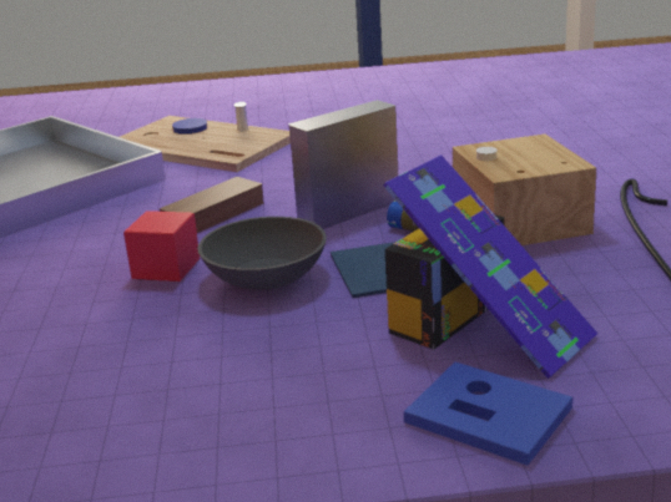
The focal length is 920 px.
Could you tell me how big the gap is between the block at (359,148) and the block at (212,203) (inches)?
about 2.7in
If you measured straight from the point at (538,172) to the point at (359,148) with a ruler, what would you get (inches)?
about 7.2in
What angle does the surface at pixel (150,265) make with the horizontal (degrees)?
about 90°
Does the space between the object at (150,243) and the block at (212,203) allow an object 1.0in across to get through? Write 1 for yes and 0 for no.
1
